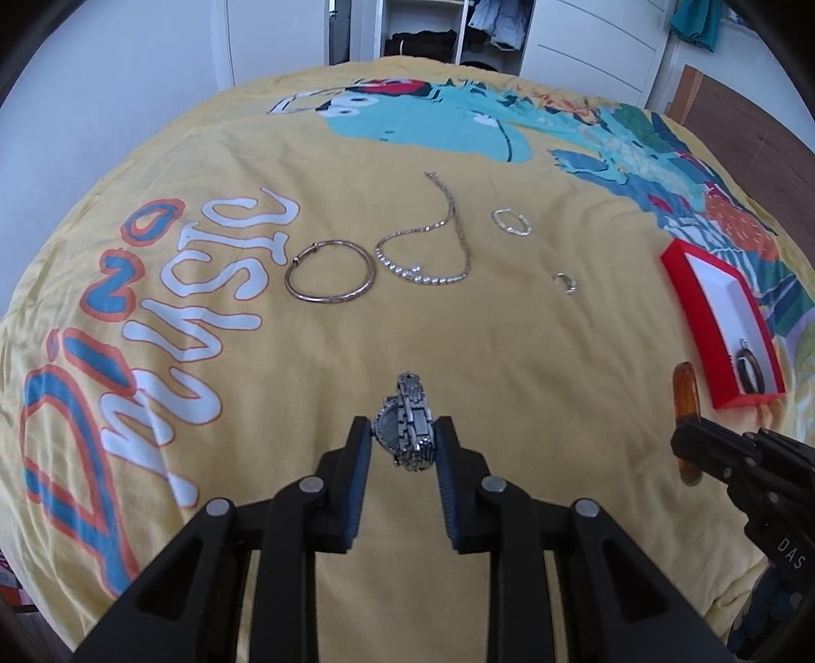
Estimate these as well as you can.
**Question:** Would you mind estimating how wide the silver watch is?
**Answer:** 2.2 centimeters.

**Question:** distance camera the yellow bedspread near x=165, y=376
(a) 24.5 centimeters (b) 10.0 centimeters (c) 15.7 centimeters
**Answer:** (c)

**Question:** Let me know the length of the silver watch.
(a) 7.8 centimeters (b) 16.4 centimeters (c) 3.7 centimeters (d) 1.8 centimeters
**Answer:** (c)

